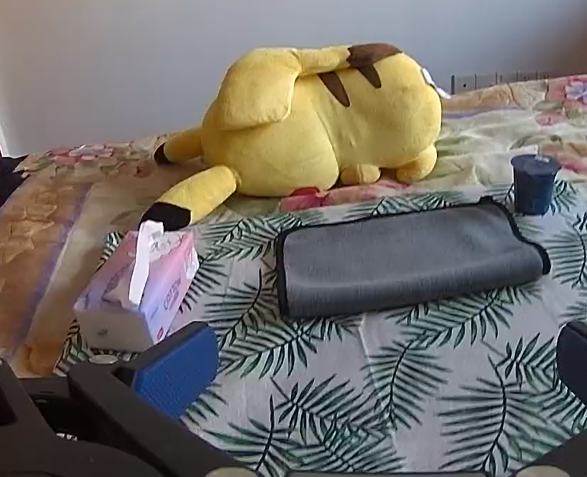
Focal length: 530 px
Query: please estimate depth for the dark blue cup at <533, 184>
Answer in centimetres. Round it.
Result: 63 cm
Query: What distance is the yellow plush toy at <314, 124> from the camera at in centimetres? Round it.
Result: 80 cm
Query: depth from camera for the leaf-print cloth at <386, 386>
Answer in centimetres. Round it.
Result: 45 cm
Query: The pink tissue box at <138, 288> closer than 20 cm to the lens? Return a boolean.
Result: false
Query: What is the depth value of the point at <136, 444> in centimetres? Round it.
Result: 7 cm
Query: Depth check: is the point at <311, 221> in front of the point at <533, 409> from the camera's point of view? Return a boolean.
Result: false
Query: The point at <103, 387> — depth in centimetres? Round it.
Result: 9 cm
